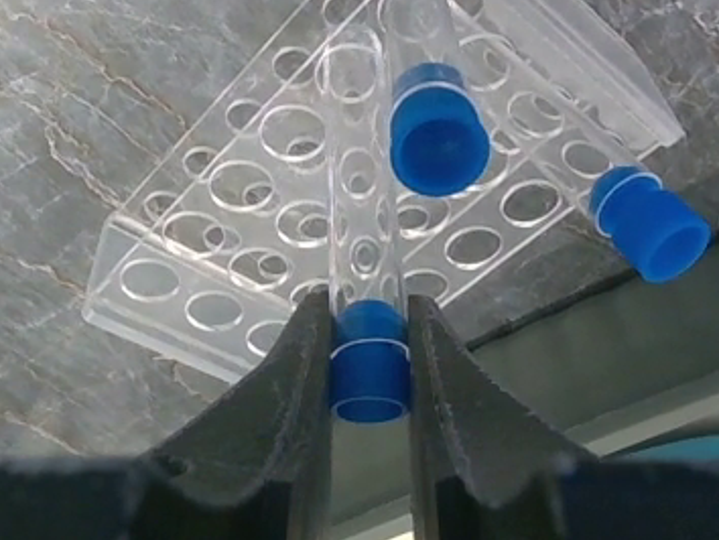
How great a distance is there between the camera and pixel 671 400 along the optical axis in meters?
0.208

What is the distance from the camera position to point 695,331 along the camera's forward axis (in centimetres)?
22.2

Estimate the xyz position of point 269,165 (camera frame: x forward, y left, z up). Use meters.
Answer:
(0.207, 0.023, 0.028)

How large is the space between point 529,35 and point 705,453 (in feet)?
0.533

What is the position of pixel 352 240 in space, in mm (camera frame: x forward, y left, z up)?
(138, 1, 5)

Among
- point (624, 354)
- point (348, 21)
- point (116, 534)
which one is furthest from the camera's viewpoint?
point (624, 354)

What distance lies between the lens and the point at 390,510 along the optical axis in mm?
240

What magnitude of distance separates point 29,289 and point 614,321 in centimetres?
17.8

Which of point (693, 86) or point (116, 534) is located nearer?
point (116, 534)

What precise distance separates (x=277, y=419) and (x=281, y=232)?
0.134 meters

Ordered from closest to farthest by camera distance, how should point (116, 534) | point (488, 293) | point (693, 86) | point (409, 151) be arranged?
point (116, 534) < point (409, 151) < point (693, 86) < point (488, 293)

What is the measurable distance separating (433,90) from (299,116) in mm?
99

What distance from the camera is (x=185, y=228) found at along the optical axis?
21.7cm

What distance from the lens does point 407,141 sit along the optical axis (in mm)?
104

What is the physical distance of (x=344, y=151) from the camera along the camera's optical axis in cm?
14.7

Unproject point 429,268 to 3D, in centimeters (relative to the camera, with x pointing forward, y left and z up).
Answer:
(23.8, -2.1, 0.1)

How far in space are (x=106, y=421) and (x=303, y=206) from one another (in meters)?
0.135

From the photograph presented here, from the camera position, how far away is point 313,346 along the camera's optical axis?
0.113 m

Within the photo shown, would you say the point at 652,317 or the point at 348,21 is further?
the point at 652,317

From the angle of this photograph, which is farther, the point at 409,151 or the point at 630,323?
the point at 630,323

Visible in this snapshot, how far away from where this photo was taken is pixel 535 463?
0.073 m

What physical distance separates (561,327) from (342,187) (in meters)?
0.135

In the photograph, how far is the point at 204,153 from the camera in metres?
0.210
